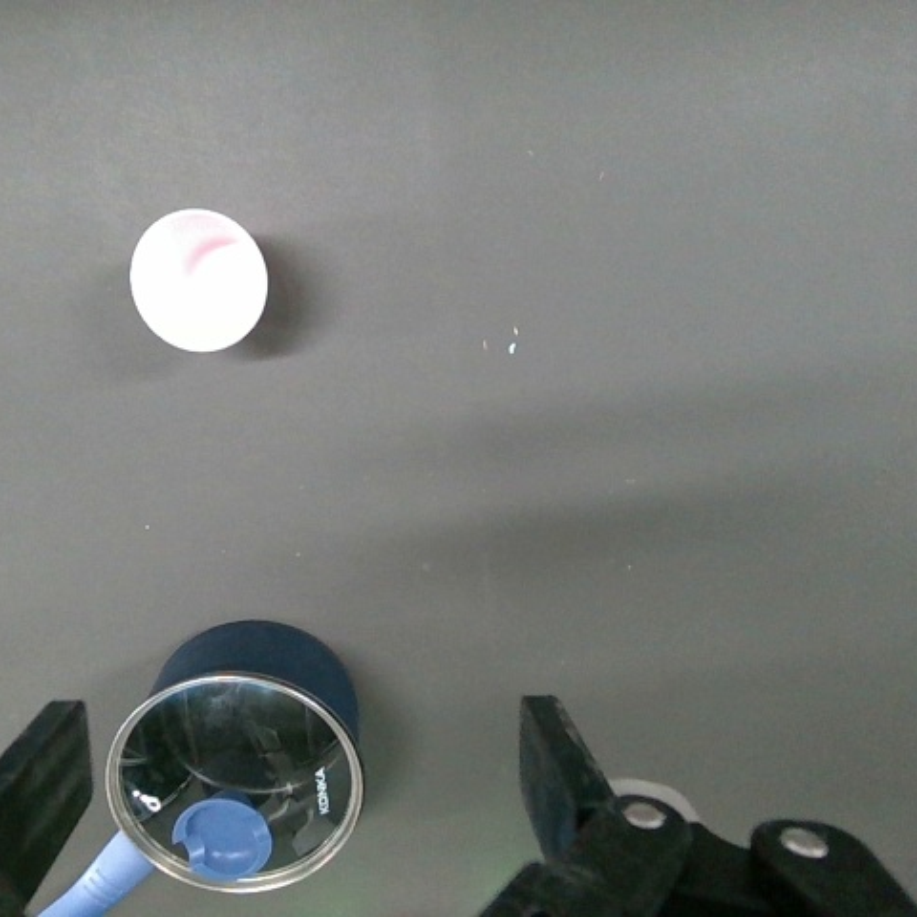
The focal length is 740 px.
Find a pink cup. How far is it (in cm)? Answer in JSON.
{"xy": [197, 279], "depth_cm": 47.8}
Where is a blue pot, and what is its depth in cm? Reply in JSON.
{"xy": [258, 667], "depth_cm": 48.8}
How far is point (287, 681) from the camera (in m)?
0.482
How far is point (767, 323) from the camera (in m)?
0.491
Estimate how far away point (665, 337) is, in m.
0.494
